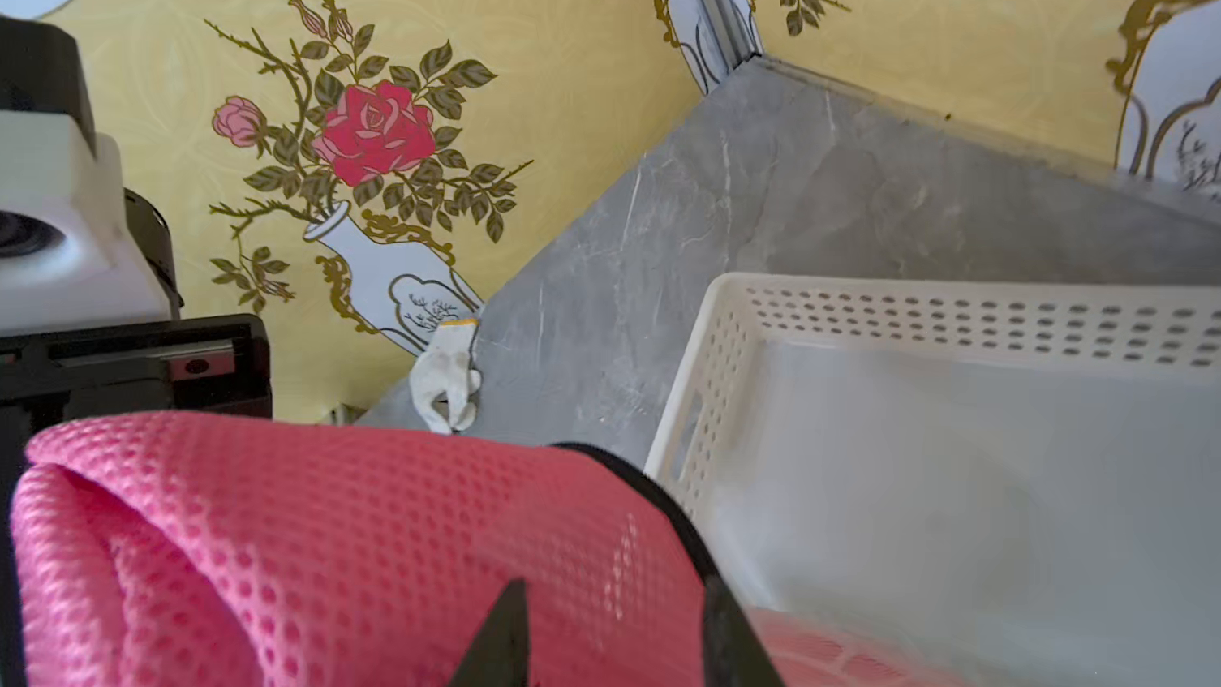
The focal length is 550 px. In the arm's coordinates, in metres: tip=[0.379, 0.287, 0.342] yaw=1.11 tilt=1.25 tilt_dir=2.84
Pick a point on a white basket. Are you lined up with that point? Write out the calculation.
White basket: pixel (1038, 480)
Where the gripper would land if lowered vertically: (652, 636)
Offset right in the image: about 0.146 m
Offset up in the image: about 0.131 m
Image right, in the arm's axes = (cos(yaw), sin(yaw)) = (cos(1.11), sin(1.11)) = (0.445, 0.896)
Image up, in the arm's axes = (-sin(yaw), cos(yaw)) = (-0.896, 0.445)
Move = offset right * image right + offset up * image up = 0.146 * (0.445, 0.896) + 0.131 * (-0.896, 0.445) = (-0.052, 0.189) m
New position = tip + move = (0.379, 0.287) + (-0.052, 0.189) = (0.327, 0.476) m
Length of the move = sqrt((-0.052)^2 + 0.189^2) = 0.196 m
Lined up (within 0.02 m)? 0.196 >= 0.02, so no
